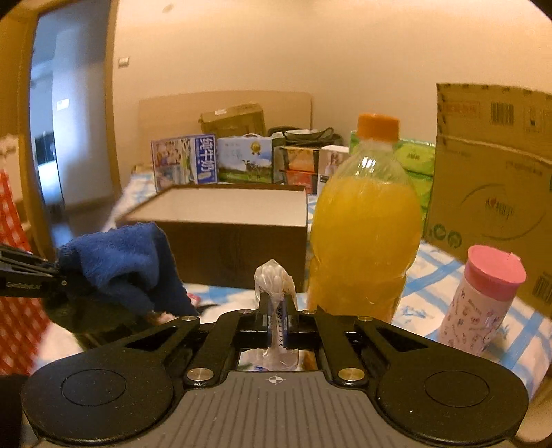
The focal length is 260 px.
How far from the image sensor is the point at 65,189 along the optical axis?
7.539 feet

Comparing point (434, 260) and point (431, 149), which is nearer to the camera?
point (434, 260)

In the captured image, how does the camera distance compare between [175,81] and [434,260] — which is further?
[175,81]

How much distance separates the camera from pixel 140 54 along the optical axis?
1317mm

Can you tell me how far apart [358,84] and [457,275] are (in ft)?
4.611

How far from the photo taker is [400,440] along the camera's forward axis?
0.119ft

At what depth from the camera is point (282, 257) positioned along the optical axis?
38.6 cm

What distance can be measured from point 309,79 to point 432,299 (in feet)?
6.660

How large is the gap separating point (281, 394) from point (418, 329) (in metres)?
0.342

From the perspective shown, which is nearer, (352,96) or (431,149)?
(431,149)

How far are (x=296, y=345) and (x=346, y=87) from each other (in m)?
1.789

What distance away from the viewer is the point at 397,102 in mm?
1123

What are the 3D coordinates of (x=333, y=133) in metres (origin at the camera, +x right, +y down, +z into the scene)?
(0.393, -0.711, 1.633)

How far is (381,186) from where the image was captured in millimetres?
155

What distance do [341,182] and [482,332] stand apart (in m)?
0.261

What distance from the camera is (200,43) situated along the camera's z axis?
1441 mm

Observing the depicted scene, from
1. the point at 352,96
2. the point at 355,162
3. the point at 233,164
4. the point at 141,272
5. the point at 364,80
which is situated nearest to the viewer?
the point at 355,162

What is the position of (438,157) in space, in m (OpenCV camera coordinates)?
(0.376, -0.186, 0.491)

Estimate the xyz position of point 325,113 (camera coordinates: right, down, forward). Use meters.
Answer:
(0.376, -0.942, 1.774)

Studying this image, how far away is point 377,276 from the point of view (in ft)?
0.552

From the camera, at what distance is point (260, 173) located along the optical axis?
1.029 metres

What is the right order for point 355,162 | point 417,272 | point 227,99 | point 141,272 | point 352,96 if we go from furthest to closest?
point 227,99
point 352,96
point 417,272
point 141,272
point 355,162

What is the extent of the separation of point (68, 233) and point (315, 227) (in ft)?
8.791
